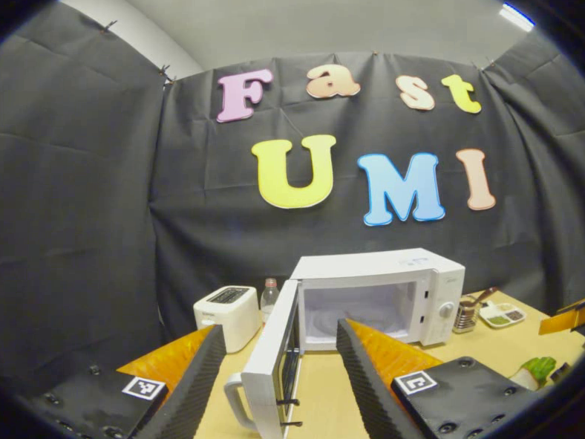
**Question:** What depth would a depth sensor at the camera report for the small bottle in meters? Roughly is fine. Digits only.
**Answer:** 0.68

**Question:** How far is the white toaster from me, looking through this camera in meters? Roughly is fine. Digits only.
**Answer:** 0.58

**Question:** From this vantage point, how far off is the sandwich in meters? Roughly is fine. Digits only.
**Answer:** not visible

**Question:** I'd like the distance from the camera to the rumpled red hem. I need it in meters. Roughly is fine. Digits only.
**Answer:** not visible

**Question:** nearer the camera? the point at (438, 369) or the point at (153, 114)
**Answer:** point at (438, 369)

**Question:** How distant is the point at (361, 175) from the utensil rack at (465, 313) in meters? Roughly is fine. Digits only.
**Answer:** 0.71

